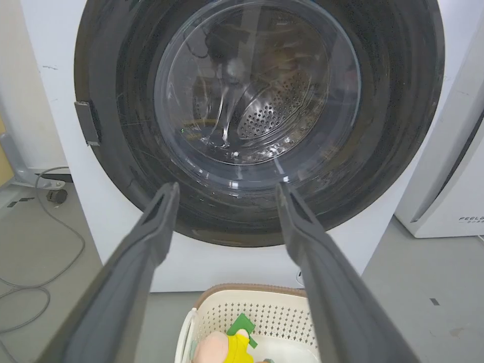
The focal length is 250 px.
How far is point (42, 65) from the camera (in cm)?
32.4
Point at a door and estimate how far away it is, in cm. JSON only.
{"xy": [391, 126], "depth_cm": 34.9}
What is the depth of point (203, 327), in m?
0.460
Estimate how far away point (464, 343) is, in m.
0.527
